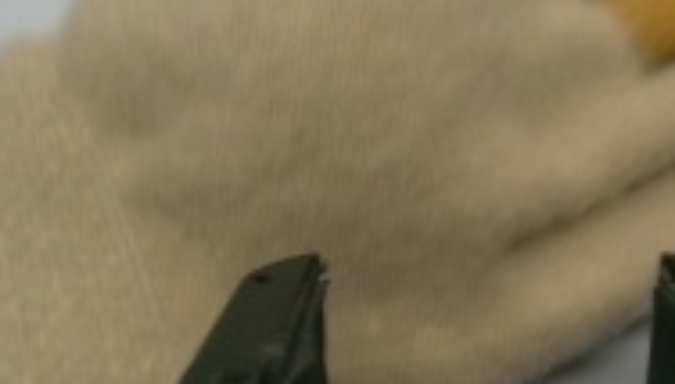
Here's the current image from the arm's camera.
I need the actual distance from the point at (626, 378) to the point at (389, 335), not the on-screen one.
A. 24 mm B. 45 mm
B. 45 mm
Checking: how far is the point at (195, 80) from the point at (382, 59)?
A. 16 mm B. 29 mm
B. 29 mm
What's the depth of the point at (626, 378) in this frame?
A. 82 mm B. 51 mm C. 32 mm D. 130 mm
D. 130 mm
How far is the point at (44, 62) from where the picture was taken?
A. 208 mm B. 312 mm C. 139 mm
C. 139 mm
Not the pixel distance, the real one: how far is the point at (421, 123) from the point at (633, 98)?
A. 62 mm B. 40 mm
B. 40 mm
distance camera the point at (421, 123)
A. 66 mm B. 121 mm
B. 121 mm
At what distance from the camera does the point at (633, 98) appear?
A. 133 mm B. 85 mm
A. 133 mm
